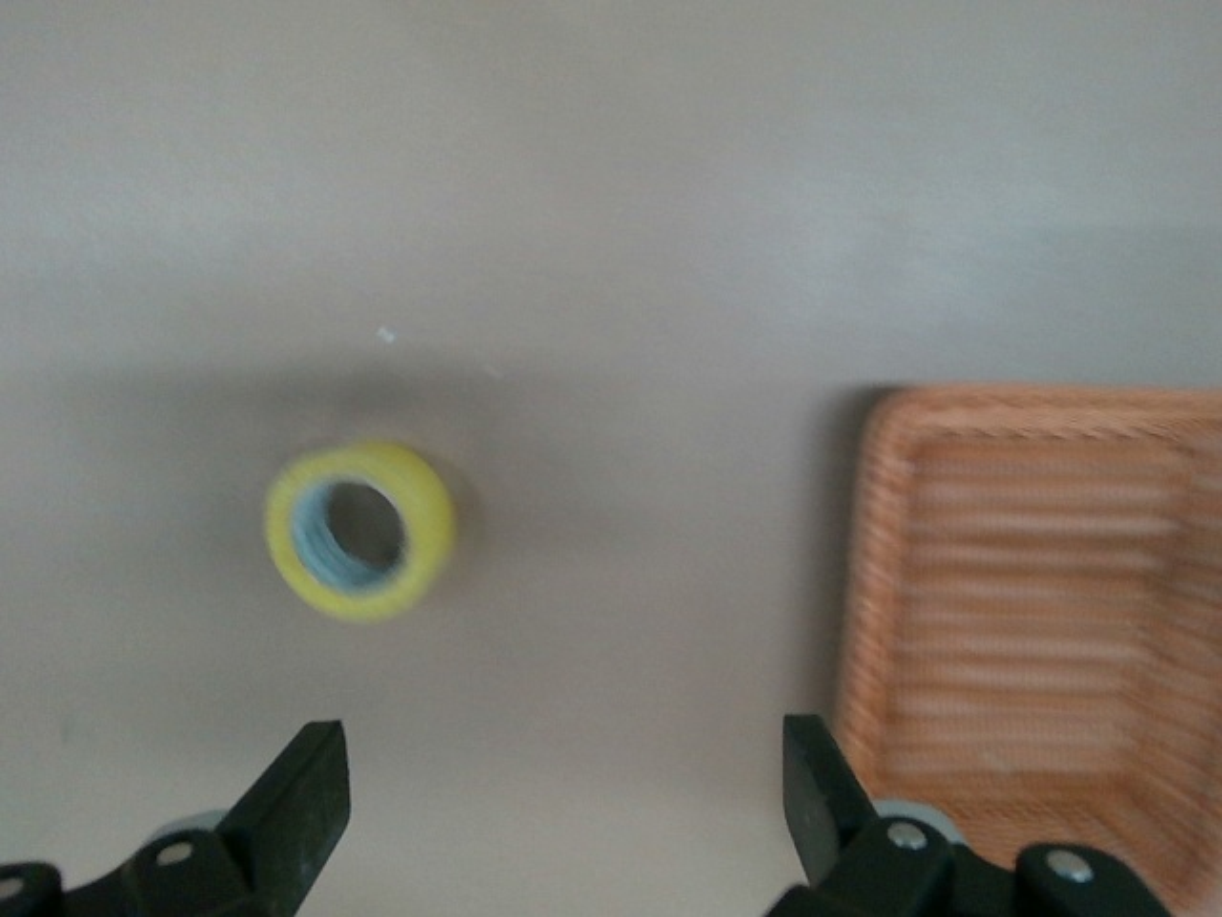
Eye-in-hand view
Operator: The tape would end up on which side, right or left, if the picture were turned through 360°?
Robot: left
Operator: Was the camera aimed too far right to have the basket near (1033, 663) centred?
Robot: no
